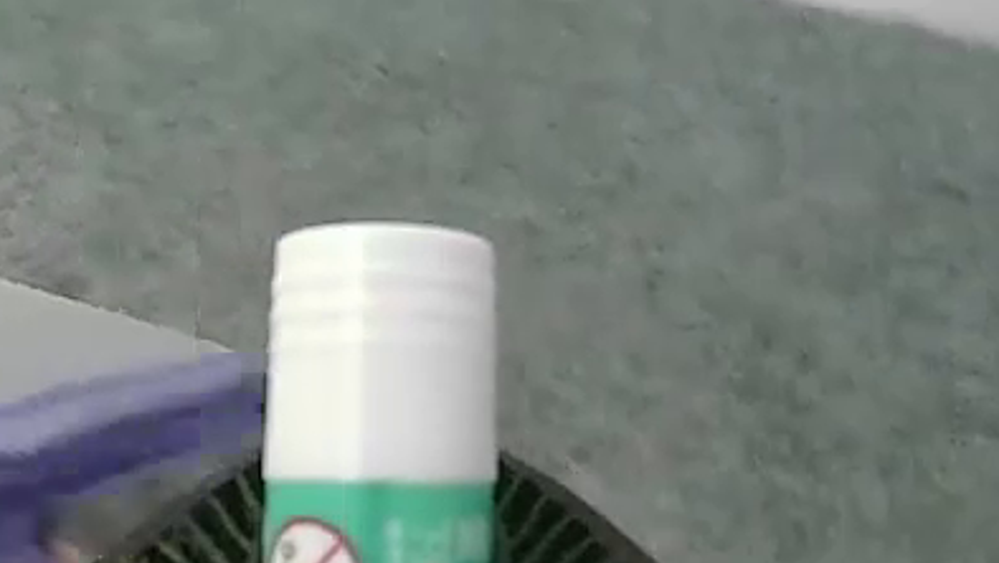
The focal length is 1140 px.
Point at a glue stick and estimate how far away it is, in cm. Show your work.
Location: (379, 427)
Endpoints: (263, 530), (489, 533)
Apparent size = √((489 - 263)² + (533 - 530)²) = 226 px
Real size ≈ 2.1 cm
Distance = focal length × real size / apparent size = 1140 × 2.1 / 226 = 10.6 cm
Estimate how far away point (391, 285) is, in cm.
10.8
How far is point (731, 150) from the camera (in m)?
0.40
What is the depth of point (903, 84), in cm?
43.0
